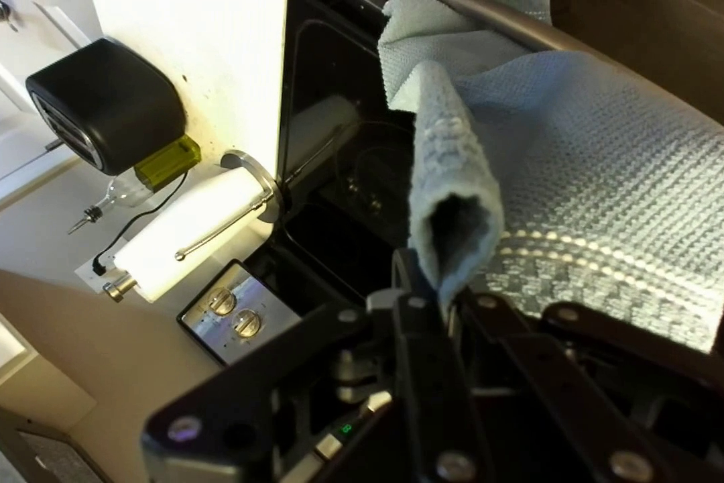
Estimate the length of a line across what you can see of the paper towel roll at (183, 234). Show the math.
True size ≈ 28.1 cm
Edge pixels: (133, 277), (254, 177)
Size in the image = √((254 − 133)² + (277 − 177)²) = 157 px
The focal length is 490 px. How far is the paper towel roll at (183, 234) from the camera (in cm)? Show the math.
Depth = focal length × true size / size in the image = 490 × 28.1 / 157 = 87.7 cm
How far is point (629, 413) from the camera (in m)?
0.108
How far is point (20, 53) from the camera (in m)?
1.241
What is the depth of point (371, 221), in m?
0.808
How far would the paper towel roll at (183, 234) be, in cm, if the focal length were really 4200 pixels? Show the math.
Depth = focal length × true size / size in the image = 4200 × 28.1 / 157 = 751.7 cm
